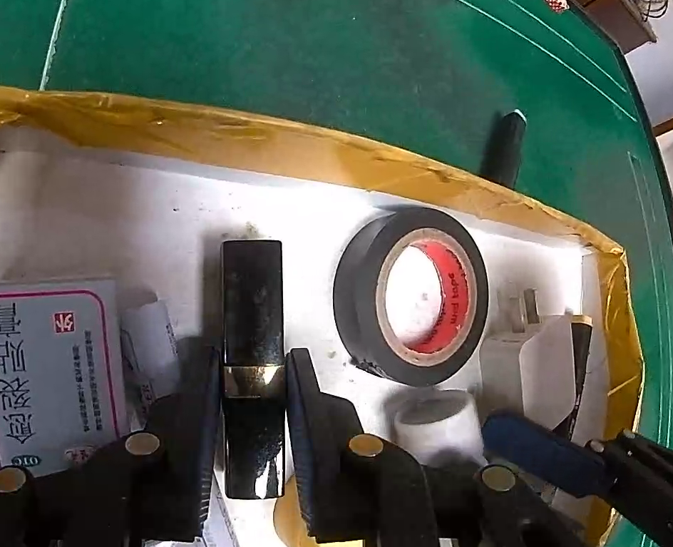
Point to a black tape roll, then give the depth in meters. Don't guess: give 'null' if it isn't shown. column 413, row 297, 0.172 metres
Can you see the black pen? Yep.
